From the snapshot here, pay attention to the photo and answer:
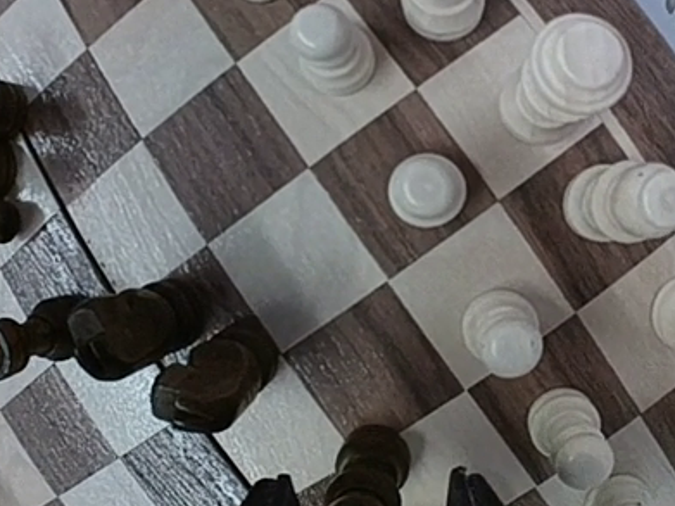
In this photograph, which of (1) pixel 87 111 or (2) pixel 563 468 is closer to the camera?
(2) pixel 563 468

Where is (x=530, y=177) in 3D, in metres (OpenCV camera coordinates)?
(0.042, -0.016, 0.122)

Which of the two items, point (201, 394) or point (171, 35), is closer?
point (201, 394)

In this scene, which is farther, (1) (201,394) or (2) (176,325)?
(2) (176,325)

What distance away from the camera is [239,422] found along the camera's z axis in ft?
0.451

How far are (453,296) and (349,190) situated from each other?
0.106 feet

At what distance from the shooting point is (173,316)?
0.123m

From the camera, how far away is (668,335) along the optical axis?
11.4 cm

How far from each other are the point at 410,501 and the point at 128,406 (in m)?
0.074

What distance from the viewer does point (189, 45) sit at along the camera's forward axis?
0.132 metres

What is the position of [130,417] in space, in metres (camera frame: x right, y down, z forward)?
(-0.053, 0.043, 0.143)

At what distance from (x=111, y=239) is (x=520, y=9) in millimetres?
112

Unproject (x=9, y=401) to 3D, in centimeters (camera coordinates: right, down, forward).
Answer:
(-9.5, 4.5, 15.0)

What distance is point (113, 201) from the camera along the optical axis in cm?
13.8

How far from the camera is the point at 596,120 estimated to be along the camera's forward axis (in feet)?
0.390

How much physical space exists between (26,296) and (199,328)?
0.053m

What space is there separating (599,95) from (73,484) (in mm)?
161

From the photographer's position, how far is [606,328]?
0.400 ft

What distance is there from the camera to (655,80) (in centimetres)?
11.6

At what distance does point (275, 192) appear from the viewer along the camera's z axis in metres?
0.132

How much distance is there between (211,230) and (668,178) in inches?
3.82
